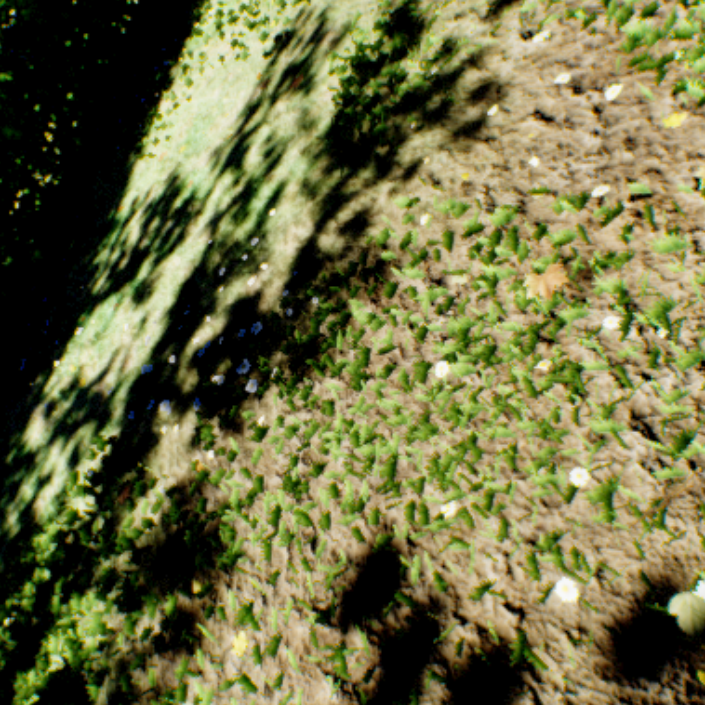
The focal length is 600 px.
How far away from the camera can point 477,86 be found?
3645 mm

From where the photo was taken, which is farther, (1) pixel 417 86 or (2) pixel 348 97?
(2) pixel 348 97

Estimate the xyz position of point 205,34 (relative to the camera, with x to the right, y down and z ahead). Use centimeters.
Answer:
(-176, -377, 678)

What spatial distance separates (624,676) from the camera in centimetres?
201

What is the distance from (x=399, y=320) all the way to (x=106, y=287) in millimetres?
3741

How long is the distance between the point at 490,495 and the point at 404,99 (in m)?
2.71

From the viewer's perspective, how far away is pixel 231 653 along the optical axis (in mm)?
2904

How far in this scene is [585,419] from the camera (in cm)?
236

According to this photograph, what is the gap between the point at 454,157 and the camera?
3.47 m

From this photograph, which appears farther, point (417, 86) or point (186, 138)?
point (186, 138)

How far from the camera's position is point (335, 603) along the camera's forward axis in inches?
106

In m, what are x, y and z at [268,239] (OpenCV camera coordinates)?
(-0.62, -0.82, 4.20)

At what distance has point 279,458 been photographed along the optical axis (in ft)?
10.5

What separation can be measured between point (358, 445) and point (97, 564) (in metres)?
2.19

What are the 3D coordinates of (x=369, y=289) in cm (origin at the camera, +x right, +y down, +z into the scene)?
(7, -35, 327)

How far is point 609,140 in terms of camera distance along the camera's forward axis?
2.87 m

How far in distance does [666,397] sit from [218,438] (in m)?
2.40

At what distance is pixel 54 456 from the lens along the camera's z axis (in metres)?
4.86

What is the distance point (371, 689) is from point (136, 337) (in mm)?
3373

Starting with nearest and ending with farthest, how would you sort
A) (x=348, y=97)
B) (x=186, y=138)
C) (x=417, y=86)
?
(x=417, y=86), (x=348, y=97), (x=186, y=138)

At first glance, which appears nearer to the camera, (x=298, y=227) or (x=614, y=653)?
(x=614, y=653)

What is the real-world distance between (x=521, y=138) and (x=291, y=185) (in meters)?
1.74

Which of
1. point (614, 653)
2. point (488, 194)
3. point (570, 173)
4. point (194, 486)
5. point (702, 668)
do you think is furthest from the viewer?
point (194, 486)
